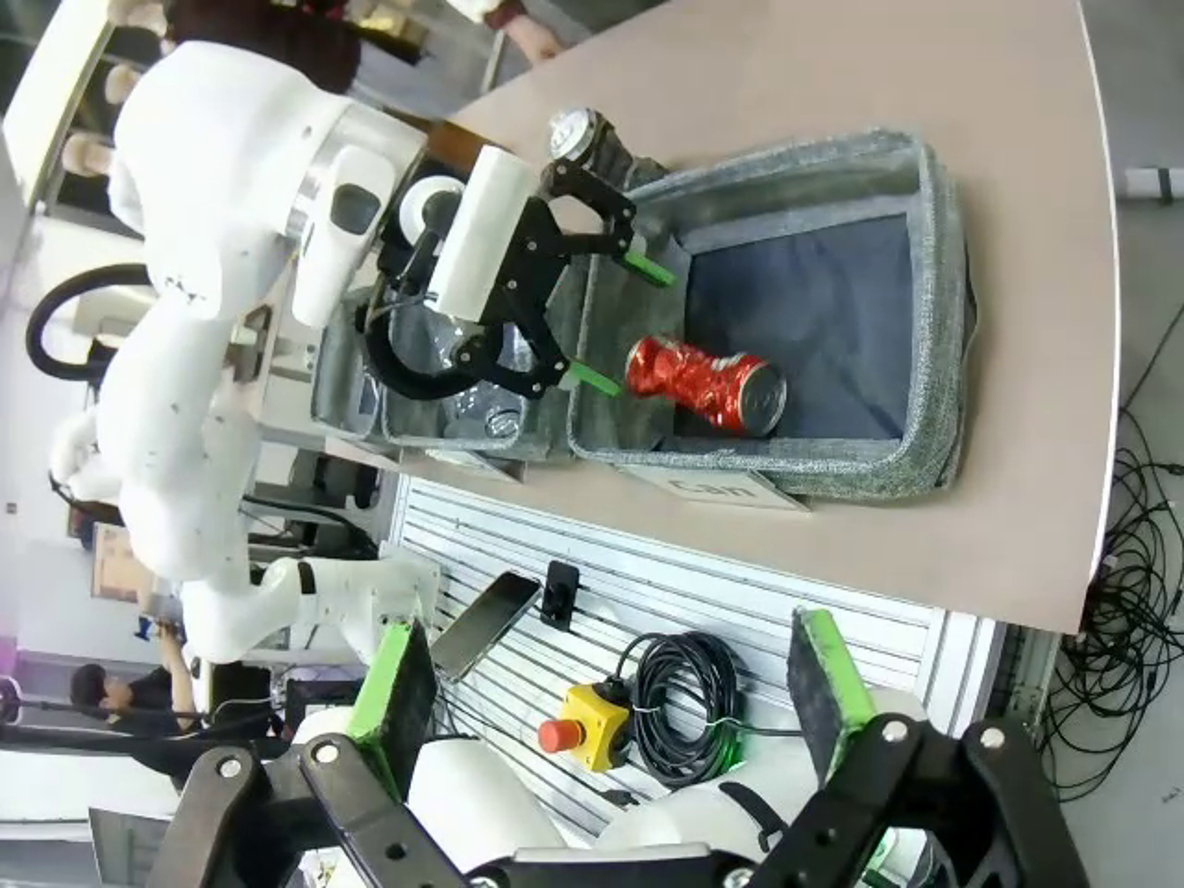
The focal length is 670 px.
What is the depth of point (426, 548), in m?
1.121
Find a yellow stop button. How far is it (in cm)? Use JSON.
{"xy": [589, 718], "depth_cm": 70.1}
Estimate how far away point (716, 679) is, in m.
0.615
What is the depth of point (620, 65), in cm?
68.8
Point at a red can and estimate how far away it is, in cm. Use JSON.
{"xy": [707, 382], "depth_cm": 45.7}
